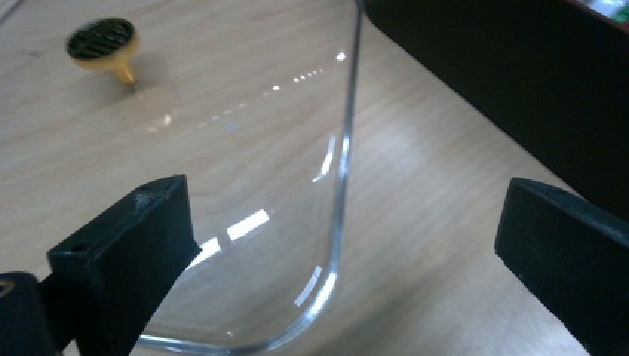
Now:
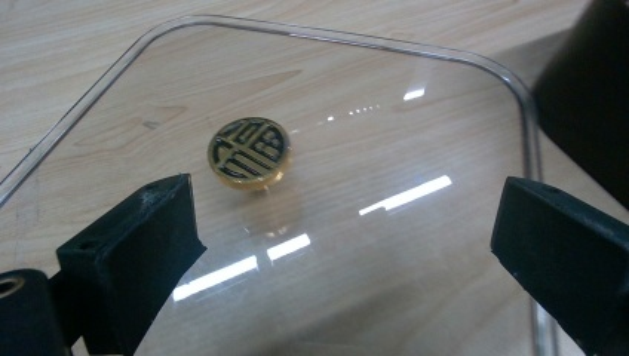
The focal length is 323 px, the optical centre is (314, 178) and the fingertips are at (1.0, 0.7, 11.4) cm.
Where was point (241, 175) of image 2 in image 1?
[93, 57]
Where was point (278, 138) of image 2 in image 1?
[126, 30]
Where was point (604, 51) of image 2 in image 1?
out of view
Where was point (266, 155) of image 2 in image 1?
[116, 42]
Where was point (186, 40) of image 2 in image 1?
out of view
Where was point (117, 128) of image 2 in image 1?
[6, 59]
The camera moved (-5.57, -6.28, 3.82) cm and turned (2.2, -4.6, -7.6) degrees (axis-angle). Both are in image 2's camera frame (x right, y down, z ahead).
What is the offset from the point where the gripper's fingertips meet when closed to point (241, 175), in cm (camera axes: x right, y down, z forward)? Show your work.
Match in image 1: (93, 57)
Lens distortion: small
With the camera's turn undone = (93, 57) rotated by (-2.2, 4.6, 7.6) degrees = (148, 52)
Parallax in y = 52 − 175 = -123 px
Pixels from centre = 52 − 178 = -126 px
Depth = (focal length × move down − pixels from centre × move ahead) ÷ parallax = (323 × (-6.28) − (-126) × 3.82) ÷ (-123) = (-2028.44 − (-481.32)) ÷ (-123) = -1547.12 ÷ (-123) = 12.6 cm
Right of the camera = (x − centre x) × depth ÷ focal length = (241 − 314) × 12.6 ÷ 323 = -2.8 cm
Down from the camera = (y − centre y) × depth ÷ focal length = (175 − 178) × 12.6 ÷ 323 = -0.1 cm
Offset = (right, down, depth) − fingertips = (-2.8, -0.1, 12.6) − (1.0, 0.7, 11.4) = (-3.8, -0.8, 1.2) cm
If I closed now, would that point be between the fingertips? maybe
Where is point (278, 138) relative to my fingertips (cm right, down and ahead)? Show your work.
Match in image 1: (126, 30)
Lens distortion: small
With the camera's turn undone = (126, 30) rotated by (-2.2, 4.6, 7.6) degrees = (181, 30)
Parallax in y = 30 − 138 = -108 px
Pixels from centre = 30 − 178 = -148 px
Depth = (focal length × move down − pixels from centre × move ahead) ÷ parallax = (323 × (-6.28) − (-148) × 3.82) ÷ (-108) = (-2028.44 − (-565.36)) ÷ (-108) = -1463.08 ÷ (-108) = 13.5 cm
Right of the camera = (x − centre x) × depth ÷ focal length = (278 − 314) × 13.5 ÷ 323 = -1.5 cm
Down from the camera = (y − centre y) × depth ÷ focal length = (138 − 178) × 13.5 ÷ 323 = -1.7 cm
Offset = (right, down, depth) − fingertips = (-1.5, -1.7, 13.5) − (1.0, 0.7, 11.4) = (-2.5, -2.4, 2.1) cm
If I closed now, would that point be between the fingertips? no
